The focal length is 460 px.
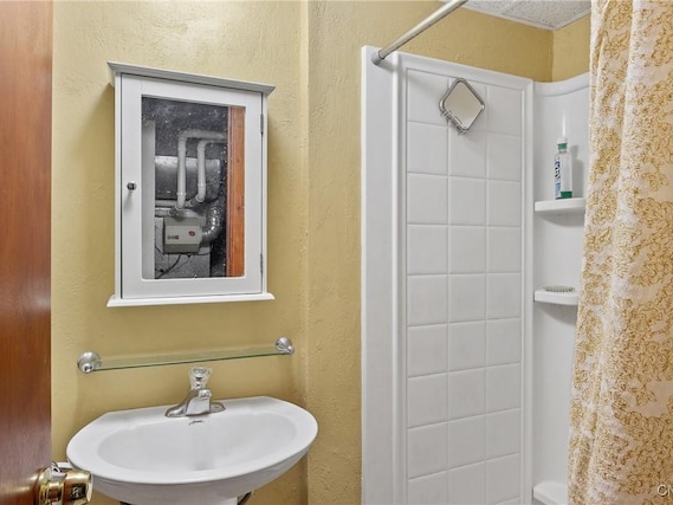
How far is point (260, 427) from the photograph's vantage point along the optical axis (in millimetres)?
1314

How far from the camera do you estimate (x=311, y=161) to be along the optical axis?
1.43 meters

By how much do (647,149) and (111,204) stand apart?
4.06ft

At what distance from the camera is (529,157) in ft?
5.81

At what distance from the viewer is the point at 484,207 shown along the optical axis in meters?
1.69

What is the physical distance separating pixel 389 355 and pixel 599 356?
763mm

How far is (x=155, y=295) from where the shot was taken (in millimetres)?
1244

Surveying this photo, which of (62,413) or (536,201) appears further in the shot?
(536,201)

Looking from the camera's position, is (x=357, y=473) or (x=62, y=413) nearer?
(x=62, y=413)

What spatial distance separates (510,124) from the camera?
1740 millimetres

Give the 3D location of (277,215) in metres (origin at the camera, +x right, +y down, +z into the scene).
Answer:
(-0.19, -0.11, 1.44)

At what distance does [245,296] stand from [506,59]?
132 centimetres

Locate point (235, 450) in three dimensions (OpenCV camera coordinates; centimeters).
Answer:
(-28, 55, 129)

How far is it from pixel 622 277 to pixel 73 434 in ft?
4.39

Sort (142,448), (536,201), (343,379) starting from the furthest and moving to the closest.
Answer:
(536,201), (343,379), (142,448)

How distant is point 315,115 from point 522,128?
0.84 meters

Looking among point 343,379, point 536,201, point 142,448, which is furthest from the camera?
point 536,201

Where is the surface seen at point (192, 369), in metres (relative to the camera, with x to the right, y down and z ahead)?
(-0.40, 0.33, 1.29)

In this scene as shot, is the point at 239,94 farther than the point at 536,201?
No

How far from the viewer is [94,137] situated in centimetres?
126

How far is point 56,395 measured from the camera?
1222 mm

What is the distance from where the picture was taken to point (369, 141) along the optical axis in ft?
4.87

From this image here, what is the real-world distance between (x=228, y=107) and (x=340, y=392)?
93 centimetres
